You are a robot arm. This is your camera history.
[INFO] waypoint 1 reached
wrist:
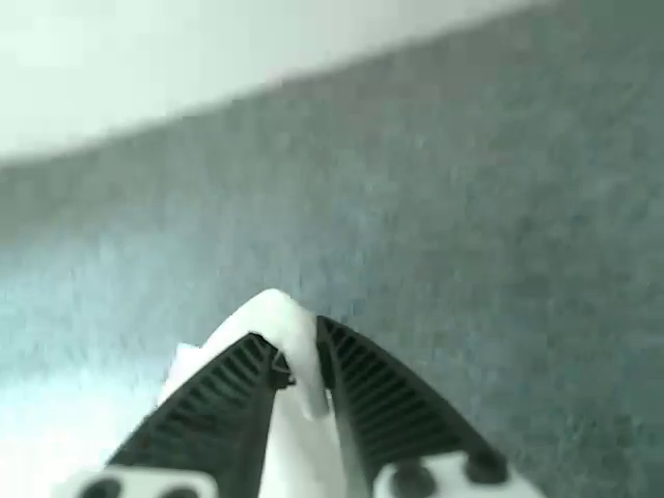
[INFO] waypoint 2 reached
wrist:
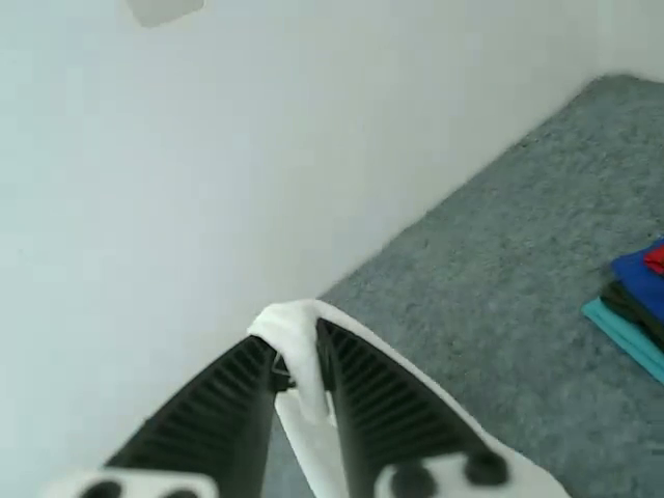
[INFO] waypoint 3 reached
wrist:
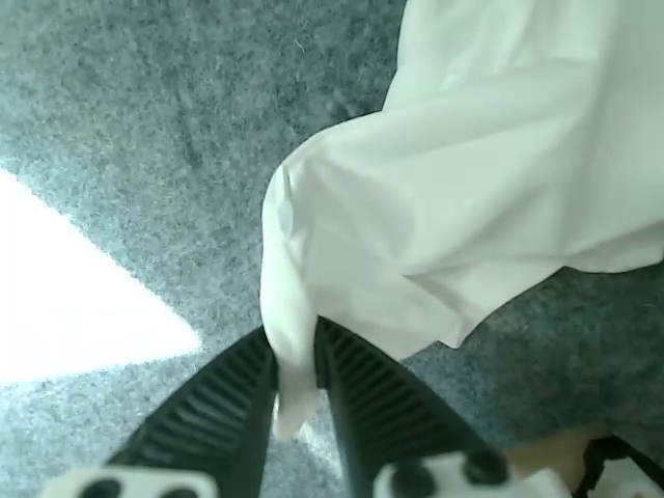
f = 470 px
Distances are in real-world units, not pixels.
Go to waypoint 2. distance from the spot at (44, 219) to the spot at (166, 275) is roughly 116 mm
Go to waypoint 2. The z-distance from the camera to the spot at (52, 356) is 430 mm.
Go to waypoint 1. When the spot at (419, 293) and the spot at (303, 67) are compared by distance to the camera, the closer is the spot at (419, 293).
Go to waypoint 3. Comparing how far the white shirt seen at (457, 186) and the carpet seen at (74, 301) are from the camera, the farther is the carpet.
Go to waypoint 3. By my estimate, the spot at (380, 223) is 144 mm from the camera.
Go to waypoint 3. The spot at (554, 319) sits 175 mm from the camera.
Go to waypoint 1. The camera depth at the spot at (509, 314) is 313 mm.
